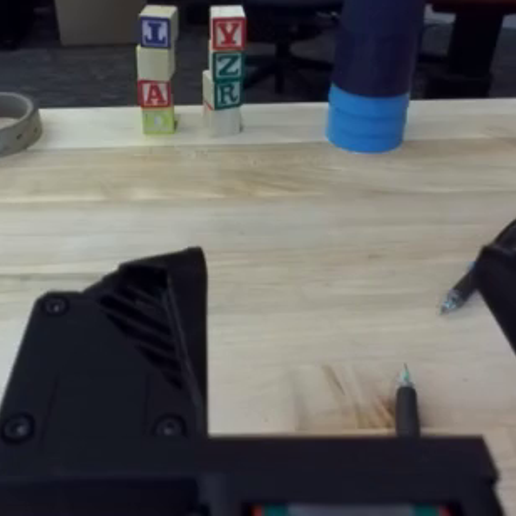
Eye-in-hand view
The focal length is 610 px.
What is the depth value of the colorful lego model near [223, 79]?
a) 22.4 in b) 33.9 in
a
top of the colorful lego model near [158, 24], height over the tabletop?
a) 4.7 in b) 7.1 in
a
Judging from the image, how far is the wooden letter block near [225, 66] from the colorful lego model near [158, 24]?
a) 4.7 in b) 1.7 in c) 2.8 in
c
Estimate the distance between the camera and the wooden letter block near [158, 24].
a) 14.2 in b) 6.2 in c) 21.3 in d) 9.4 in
c
